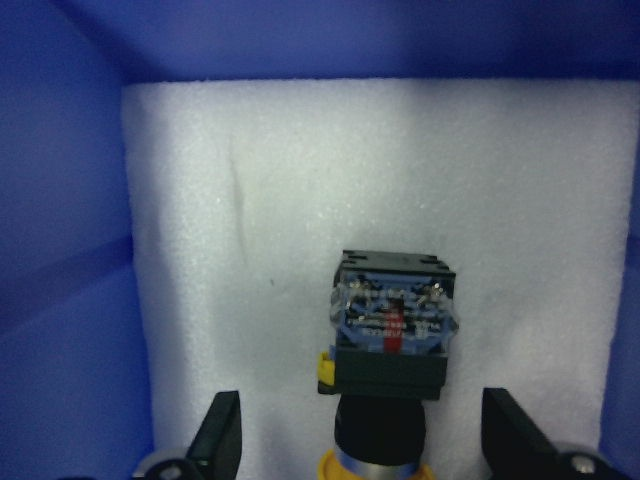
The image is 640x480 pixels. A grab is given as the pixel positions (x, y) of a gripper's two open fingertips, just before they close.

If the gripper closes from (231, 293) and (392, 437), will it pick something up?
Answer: No

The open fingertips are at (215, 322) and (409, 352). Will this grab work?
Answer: No

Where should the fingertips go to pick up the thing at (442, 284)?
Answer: [[302, 306], [470, 312]]

